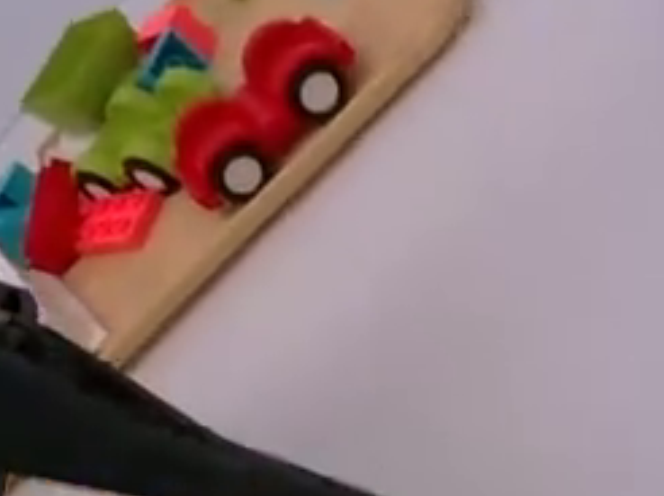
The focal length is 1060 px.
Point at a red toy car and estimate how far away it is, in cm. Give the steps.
Location: (236, 138)
Edge pixels: (184, 185), (336, 32)
Size in the image = sqrt((336 - 184)**2 + (185 - 32)**2) = 216 px
True size ~ 9.3 cm
Distance = focal length * true size / size in the image = 1060 * 9.3 / 216 = 45.6 cm
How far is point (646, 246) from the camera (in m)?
0.305
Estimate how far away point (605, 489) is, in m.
0.272
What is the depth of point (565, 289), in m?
0.318
